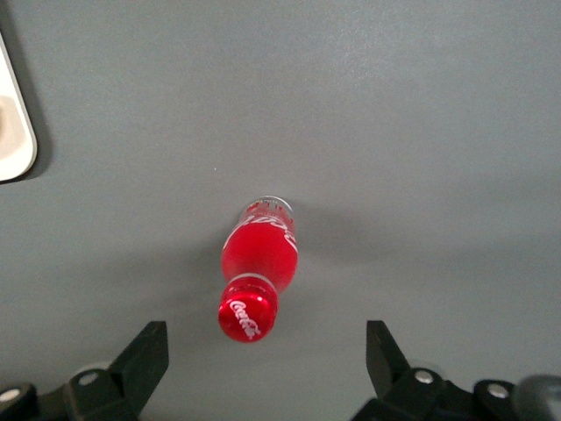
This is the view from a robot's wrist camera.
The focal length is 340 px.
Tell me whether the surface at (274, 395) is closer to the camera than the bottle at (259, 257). nope
